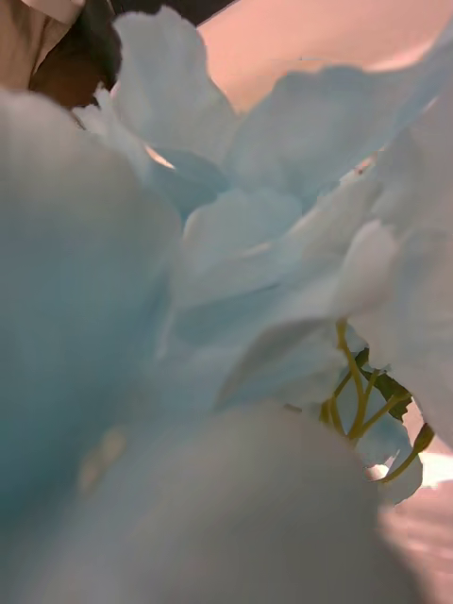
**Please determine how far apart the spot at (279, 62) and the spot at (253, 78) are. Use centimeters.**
about 2.7 centimeters

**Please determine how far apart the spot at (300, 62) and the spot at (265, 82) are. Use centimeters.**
about 3.4 centimeters

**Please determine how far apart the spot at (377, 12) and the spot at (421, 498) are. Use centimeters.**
about 37.6 centimeters

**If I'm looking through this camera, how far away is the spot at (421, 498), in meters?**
about 0.291 meters

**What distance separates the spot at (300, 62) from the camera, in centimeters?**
about 30.9 centimeters

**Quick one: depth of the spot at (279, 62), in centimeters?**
about 31.9 centimeters

